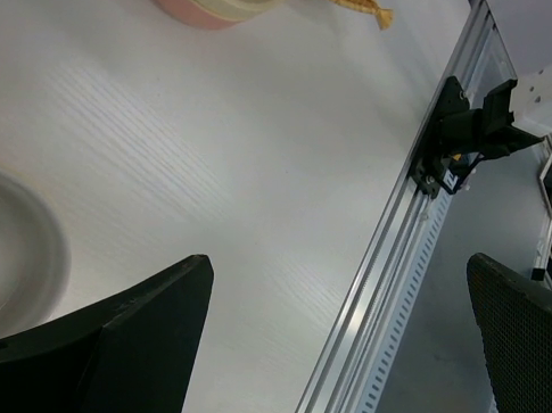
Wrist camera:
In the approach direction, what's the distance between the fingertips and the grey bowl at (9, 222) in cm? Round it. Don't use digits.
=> Eight centimetres
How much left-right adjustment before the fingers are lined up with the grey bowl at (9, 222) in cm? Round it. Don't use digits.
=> Left by nineteen centimetres
